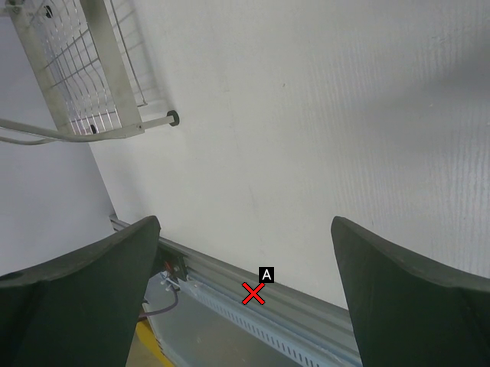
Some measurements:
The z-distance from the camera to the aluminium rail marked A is forty-eight centimetres.
